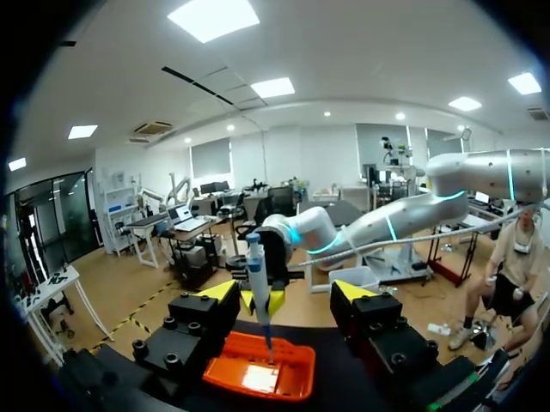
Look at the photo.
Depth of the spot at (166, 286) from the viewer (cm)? 190.3 centimeters
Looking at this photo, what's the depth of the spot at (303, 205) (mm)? 2432 millimeters
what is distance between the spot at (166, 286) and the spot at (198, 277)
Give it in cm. 47.9 centimeters
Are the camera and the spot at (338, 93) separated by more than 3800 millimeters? no
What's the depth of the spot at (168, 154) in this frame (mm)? 4689 millimeters
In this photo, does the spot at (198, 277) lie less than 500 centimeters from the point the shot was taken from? yes
